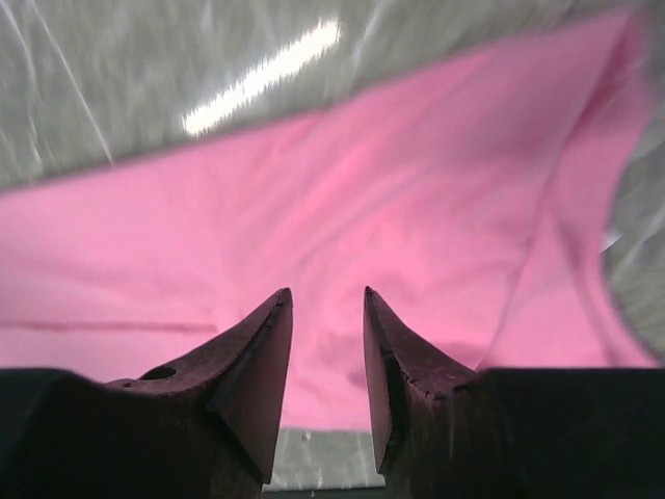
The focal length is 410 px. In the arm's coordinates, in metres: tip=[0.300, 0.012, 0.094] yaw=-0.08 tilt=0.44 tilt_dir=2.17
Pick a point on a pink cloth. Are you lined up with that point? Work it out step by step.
Pink cloth: pixel (453, 189)
Where the gripper would land: (375, 207)
Gap right in the picture ~ 0.038 m
Gap up in the picture ~ 0.014 m
Picture right, in the arm's axes = (cos(yaw), sin(yaw)) = (cos(-0.08), sin(-0.08)) = (0.997, -0.080)
Picture up, in the arm's axes = (-sin(yaw), cos(yaw)) = (0.080, 0.997)
Move = gap right * picture right + gap up * picture up = 0.038 * (0.997, -0.080) + 0.014 * (0.080, 0.997) = (0.039, 0.011) m
Target = tip + move = (0.300, 0.012) + (0.039, 0.011) = (0.339, 0.023) m
Length of the move = sqrt(0.039**2 + 0.011**2) = 0.041 m
Lined up (within 0.02 m)? 0.041 >= 0.02, so no
